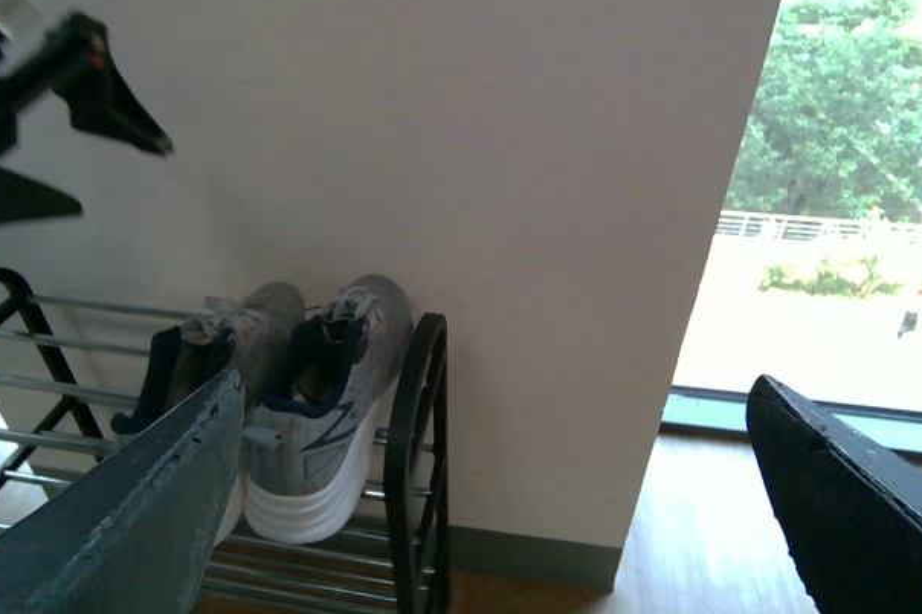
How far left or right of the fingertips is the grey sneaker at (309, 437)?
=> Probably 95 mm left.
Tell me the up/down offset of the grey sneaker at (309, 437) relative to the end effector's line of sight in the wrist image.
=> A correction of 223 mm down.
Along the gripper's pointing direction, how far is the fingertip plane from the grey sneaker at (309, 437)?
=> 198 mm more.
